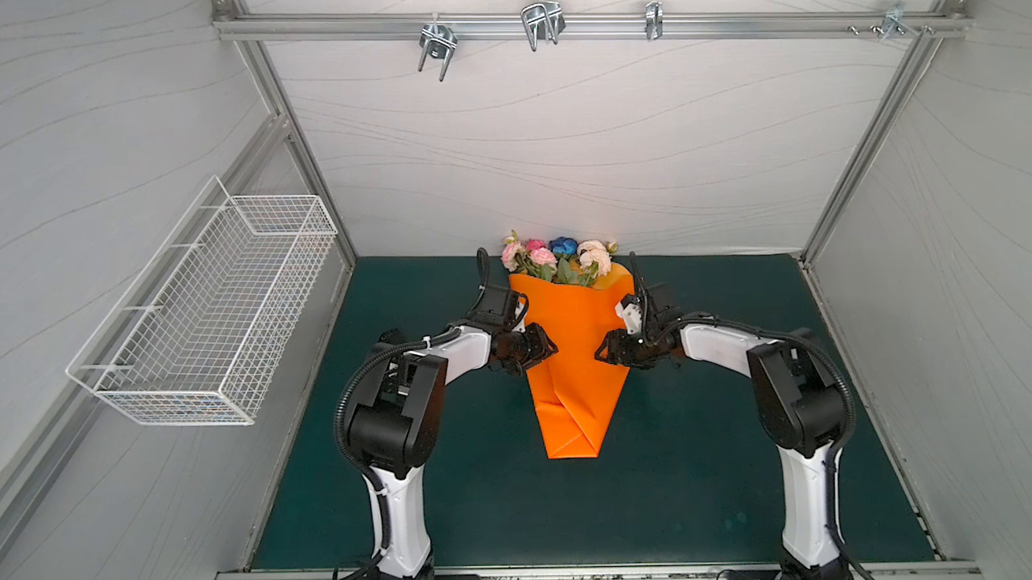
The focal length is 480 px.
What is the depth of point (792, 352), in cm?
62.5
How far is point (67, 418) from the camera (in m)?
0.52
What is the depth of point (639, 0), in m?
0.82
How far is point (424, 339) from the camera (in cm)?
59.5
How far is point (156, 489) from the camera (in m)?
0.66
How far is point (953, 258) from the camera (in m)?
0.83
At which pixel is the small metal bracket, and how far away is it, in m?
(653, 24), 0.801 m
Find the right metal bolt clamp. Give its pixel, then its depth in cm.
(893, 20), 78.4 cm
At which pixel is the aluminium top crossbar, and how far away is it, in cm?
(229, 27), 79.1 cm
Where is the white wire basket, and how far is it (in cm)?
(204, 334), 69.6 cm
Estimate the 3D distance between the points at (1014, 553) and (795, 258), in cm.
73.8
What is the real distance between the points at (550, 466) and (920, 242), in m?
0.81
